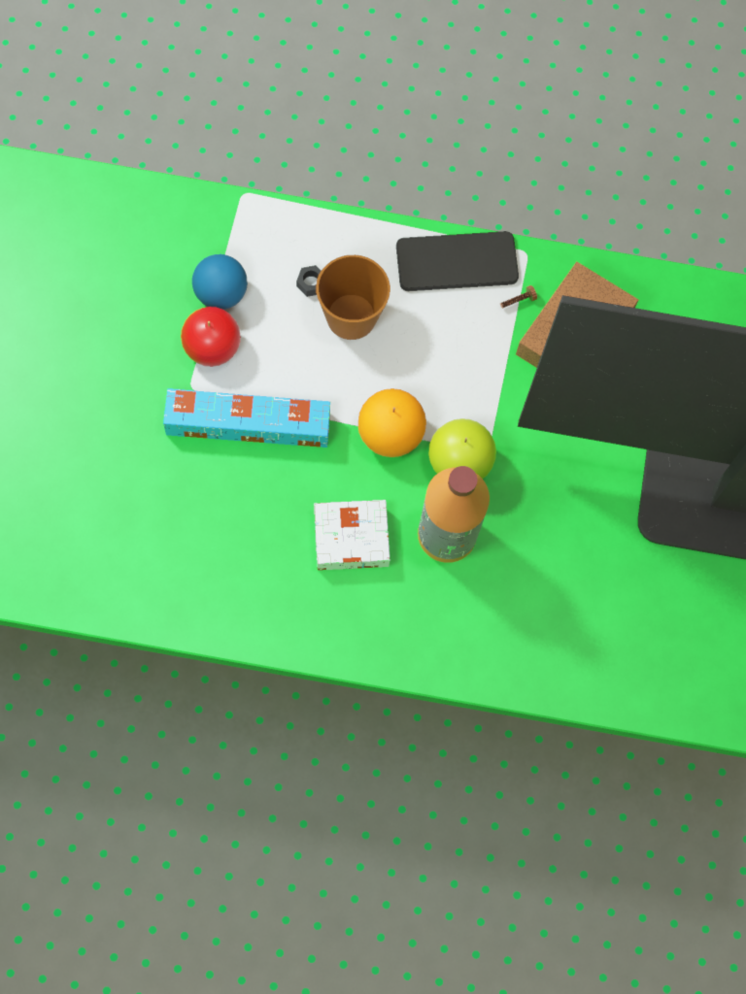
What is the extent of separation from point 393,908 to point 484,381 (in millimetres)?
941

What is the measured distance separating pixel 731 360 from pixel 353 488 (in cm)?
51.1

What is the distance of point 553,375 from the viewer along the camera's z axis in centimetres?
170.3

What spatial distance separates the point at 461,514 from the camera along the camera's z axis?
175.0 cm

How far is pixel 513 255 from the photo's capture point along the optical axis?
79.24 inches

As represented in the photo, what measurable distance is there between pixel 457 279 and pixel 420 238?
0.234 feet

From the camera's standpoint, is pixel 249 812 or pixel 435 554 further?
pixel 249 812

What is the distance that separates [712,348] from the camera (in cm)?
157.8

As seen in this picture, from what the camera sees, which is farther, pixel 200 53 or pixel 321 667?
pixel 200 53

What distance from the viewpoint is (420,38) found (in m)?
2.979

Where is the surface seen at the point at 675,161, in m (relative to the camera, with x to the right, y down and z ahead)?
(0.542, -0.601, 2.921)

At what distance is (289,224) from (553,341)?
0.522 meters

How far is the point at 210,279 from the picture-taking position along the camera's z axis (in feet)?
6.320

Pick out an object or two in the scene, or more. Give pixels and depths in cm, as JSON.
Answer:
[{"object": "bottle", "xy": [453, 513], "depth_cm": 175.0}, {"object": "cup", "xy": [353, 295], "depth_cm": 199.2}]

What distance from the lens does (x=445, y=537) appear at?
5.919ft

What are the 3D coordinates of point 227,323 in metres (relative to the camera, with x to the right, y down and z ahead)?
(-0.170, -0.203, 1.914)

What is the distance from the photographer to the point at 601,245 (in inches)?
112.74

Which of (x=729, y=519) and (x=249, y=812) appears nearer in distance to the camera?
(x=729, y=519)
